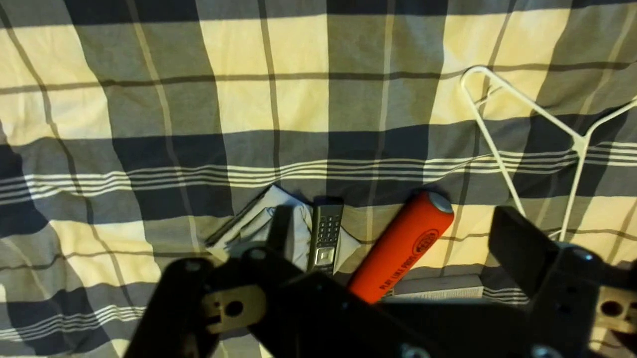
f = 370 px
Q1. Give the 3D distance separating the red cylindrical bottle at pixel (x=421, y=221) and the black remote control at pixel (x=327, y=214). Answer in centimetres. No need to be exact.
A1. 15 cm

